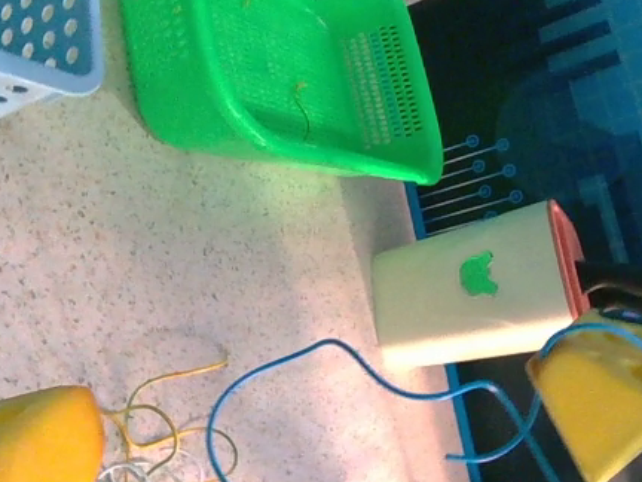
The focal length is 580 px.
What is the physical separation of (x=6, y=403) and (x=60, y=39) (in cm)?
24.2

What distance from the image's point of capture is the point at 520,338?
0.535 metres

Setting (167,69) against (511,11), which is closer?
(167,69)

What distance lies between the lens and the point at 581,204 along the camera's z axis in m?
0.706

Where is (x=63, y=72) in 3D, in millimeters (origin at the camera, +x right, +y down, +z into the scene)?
(-111, -73, 256)

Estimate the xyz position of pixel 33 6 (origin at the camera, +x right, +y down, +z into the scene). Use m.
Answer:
(-0.145, -0.118, 0.298)

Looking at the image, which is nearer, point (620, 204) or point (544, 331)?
point (544, 331)

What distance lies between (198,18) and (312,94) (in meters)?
0.289

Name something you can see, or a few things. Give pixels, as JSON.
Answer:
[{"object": "dark blue cable", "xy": [354, 357]}]

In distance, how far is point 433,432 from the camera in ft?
2.168

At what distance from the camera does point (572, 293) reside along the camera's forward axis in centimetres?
51.2

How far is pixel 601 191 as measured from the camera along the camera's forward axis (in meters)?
0.694

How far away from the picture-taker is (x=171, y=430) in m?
0.364

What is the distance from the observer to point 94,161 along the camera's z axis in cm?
36.5

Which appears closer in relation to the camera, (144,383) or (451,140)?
(144,383)

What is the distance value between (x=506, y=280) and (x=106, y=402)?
36.0 centimetres

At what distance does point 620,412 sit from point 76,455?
142mm

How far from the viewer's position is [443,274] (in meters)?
0.577
